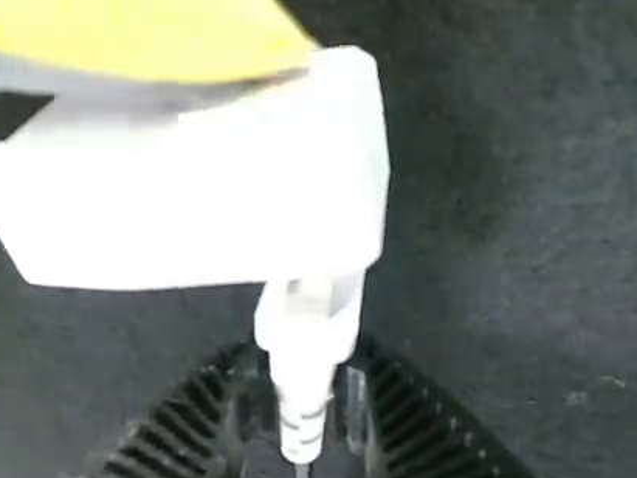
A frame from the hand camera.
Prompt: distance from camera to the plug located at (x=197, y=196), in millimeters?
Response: 83 millimeters.

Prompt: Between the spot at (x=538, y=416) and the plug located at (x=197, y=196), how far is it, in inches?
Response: 3.8 inches.

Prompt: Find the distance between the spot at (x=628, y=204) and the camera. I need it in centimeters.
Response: 11.8 centimeters.

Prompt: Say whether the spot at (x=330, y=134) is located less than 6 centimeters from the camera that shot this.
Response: No.

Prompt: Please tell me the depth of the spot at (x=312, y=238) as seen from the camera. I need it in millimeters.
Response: 84 millimeters.

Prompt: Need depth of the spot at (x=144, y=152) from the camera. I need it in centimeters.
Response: 8.3 centimeters.

